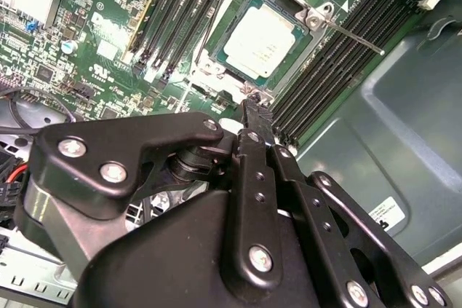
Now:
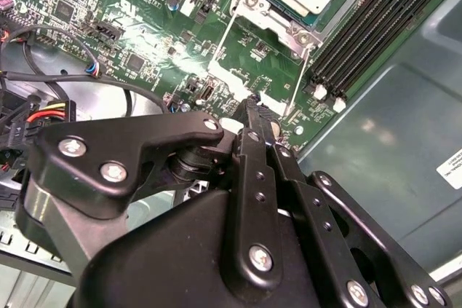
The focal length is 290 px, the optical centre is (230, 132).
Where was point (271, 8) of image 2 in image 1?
[225, 72]
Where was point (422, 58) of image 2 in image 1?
[358, 117]
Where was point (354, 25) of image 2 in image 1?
[301, 84]
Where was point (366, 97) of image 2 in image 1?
[316, 144]
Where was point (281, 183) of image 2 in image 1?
on the gripper
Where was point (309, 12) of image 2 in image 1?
[259, 76]
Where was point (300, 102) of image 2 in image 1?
hidden
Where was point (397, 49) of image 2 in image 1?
[342, 103]
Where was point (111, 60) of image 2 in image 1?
[88, 113]
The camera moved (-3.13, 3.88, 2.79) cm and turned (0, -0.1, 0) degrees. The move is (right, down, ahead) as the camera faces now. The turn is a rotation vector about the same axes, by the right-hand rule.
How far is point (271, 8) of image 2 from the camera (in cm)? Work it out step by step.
Same point in image 1: (225, 72)
Lens distortion: small
Without the rotation = (225, 72) rotated by (0, 0.1, 0) degrees = (226, 72)
Disparity in y = 72 - 8 = 64 px
Pixels from centre = 72 - 132 = -60 px
Depth = (focal length × move down - pixels from centre × move ahead) / disparity = (290 × 3.88 - (-60) × 2.79) / 64 = (1125.2 - (-167.4)) / 64 = 1292.6 / 64 = 20.2 cm
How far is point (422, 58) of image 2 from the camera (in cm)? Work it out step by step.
Same point in image 1: (358, 117)
Lens distortion: small
Without the rotation = (358, 117) rotated by (0, 0.1, 0) degrees = (359, 117)
Disparity in x = 359 - 422 = -63 px
Pixels from centre = 359 - 230 = 129 px
Depth = (focal length × move right - pixels from centre × move ahead) / disparity = (290 × (-3.13) - 129 × 2.79) / (-63) = (-907.7 - 359.91) / (-63) = -1267.61 / (-63) = 20.1 cm
